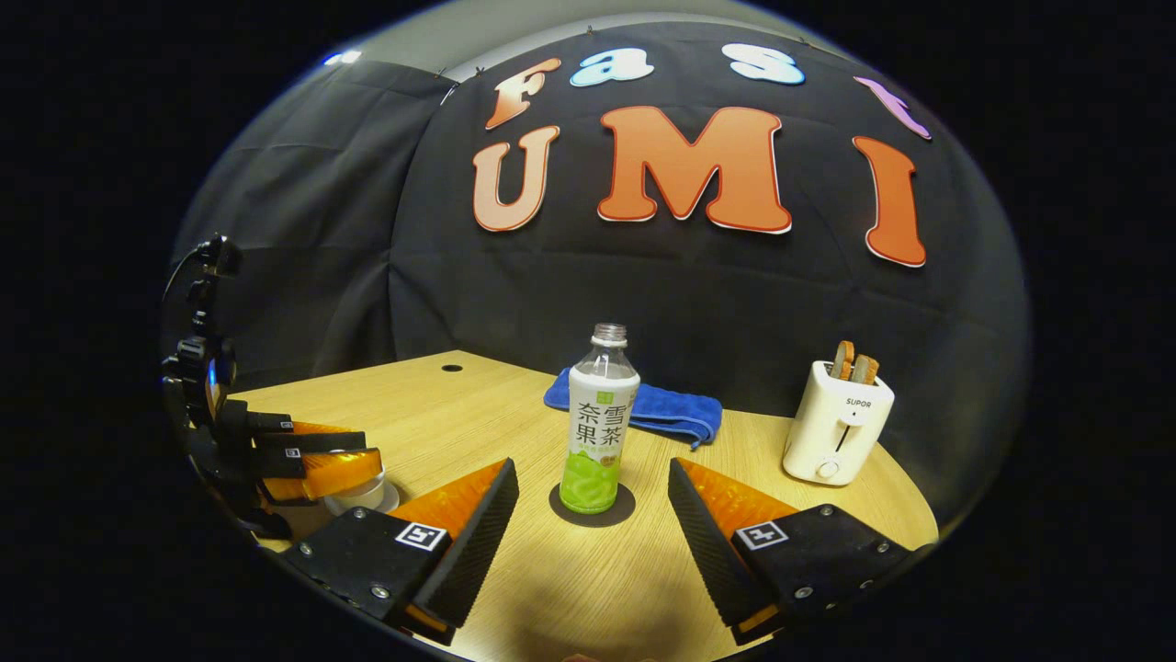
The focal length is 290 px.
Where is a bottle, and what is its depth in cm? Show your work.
Location: (598, 422)
Edges: (570, 417), (629, 420)
Span in the image = sqrt((629 - 570)**2 + (420 - 417)**2) = 59 px
Actual span ~ 4.8 cm
Depth = focal length * actual span / span in the image = 290 * 4.8 / 59 = 23.6 cm
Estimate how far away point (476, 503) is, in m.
0.093
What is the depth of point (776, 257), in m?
0.391
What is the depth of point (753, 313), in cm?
43.5
